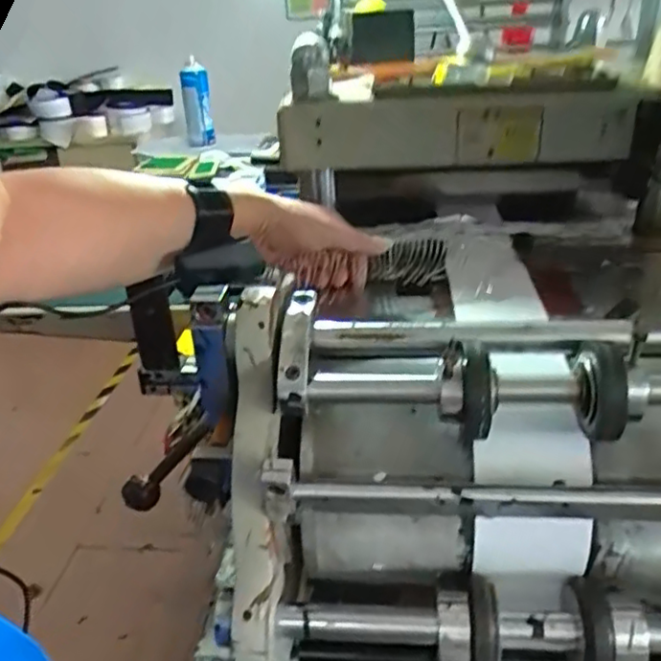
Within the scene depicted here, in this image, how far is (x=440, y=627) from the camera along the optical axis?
17.20 inches

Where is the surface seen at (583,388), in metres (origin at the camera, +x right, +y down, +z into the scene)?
(0.165, 0.038, 0.419)

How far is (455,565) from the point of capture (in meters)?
0.460

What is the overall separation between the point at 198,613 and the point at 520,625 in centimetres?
135.8

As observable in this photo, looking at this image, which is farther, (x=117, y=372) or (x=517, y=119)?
(x=117, y=372)

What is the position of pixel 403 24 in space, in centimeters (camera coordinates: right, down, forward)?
(10.3, -43.0, 90.6)

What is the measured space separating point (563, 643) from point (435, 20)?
0.979 m

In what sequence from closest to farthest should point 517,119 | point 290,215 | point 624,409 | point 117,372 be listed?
point 624,409
point 290,215
point 517,119
point 117,372

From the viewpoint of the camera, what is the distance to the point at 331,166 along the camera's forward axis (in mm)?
721

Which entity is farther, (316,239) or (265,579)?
(316,239)

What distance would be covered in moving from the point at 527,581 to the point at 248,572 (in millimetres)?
202

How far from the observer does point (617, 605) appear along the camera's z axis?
0.436 m

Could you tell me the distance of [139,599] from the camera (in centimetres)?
167.2

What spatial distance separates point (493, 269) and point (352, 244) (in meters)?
0.162

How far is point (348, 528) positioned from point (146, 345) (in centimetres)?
31.0

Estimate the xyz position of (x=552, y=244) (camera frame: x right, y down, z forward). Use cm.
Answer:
(25.1, -9.7, 73.0)

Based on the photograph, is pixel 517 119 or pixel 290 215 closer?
pixel 290 215

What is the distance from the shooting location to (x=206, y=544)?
174.3 centimetres

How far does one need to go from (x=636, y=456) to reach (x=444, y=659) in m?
0.199

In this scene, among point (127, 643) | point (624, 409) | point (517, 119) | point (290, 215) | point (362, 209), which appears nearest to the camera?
point (624, 409)

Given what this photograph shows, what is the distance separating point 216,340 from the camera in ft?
1.521

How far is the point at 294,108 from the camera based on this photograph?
27.29 inches

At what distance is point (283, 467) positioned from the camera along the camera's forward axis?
16.05 inches
